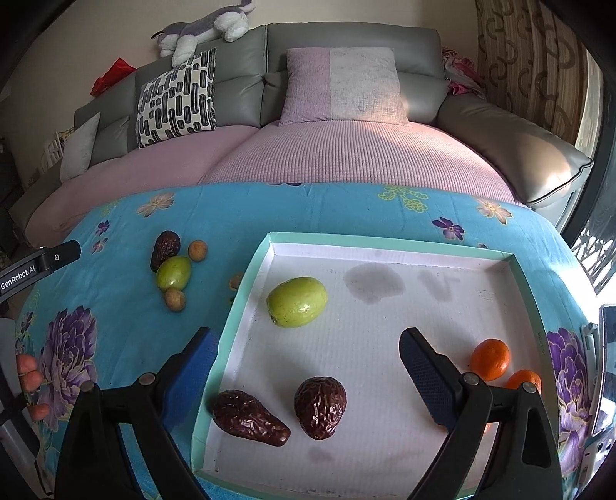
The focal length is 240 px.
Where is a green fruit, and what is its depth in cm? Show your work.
Pixel: (296, 302)
Opposite edges: (270, 314), (325, 290)
Size in the image = sqrt((325 - 270)^2 + (314 - 290)^2) = 60 px
True size ≈ 4.8 cm
Distance = focal length * true size / size in the image = 240 * 4.8 / 60 = 19.2 cm
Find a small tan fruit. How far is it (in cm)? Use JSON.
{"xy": [197, 249], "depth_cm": 26.1}
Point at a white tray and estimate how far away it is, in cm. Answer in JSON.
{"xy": [462, 295], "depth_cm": 20.6}
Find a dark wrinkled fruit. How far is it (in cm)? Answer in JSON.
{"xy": [238, 412], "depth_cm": 12.7}
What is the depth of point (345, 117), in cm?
60.9
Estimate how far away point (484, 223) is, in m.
0.28
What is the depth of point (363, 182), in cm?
40.5
